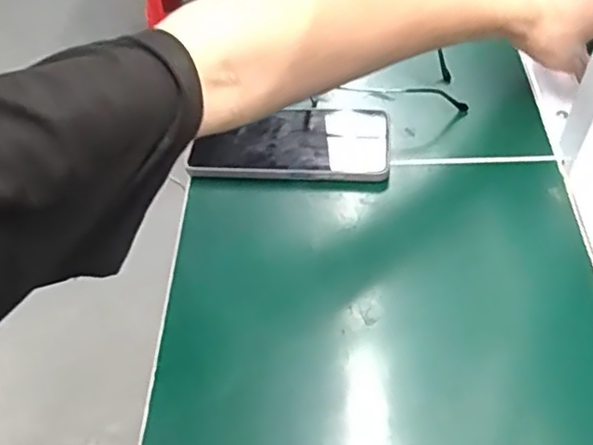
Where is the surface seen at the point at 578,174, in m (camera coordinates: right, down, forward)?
(0.213, -0.036, 0.451)

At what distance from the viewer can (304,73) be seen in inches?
13.54

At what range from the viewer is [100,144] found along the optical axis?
26.0 cm

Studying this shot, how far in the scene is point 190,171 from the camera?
49.6 centimetres

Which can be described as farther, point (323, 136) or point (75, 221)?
point (323, 136)

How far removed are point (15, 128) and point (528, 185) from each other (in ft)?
1.347

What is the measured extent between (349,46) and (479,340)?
1.119ft

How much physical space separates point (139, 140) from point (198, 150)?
224mm

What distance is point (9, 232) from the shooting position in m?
0.239

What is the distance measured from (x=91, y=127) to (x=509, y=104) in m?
0.402

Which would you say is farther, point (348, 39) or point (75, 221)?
point (348, 39)

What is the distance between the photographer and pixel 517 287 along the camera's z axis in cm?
55.3

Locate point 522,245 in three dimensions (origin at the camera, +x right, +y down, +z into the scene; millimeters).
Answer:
(203, 21, 537)

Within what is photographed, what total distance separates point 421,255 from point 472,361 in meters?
0.119

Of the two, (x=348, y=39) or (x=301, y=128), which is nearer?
(x=348, y=39)

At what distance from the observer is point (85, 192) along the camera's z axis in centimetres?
25.9

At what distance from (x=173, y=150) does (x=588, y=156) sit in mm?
309

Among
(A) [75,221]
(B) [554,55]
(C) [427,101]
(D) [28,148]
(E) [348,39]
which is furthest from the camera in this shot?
(C) [427,101]

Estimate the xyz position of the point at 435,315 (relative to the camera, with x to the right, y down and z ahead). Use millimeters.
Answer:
(133, 89, 576)

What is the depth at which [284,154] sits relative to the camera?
1.626 ft

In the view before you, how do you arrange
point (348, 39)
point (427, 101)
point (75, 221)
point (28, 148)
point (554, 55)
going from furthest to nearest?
1. point (427, 101)
2. point (554, 55)
3. point (348, 39)
4. point (75, 221)
5. point (28, 148)

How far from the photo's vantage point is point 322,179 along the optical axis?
1.589ft

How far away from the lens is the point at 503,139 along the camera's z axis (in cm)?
53.4
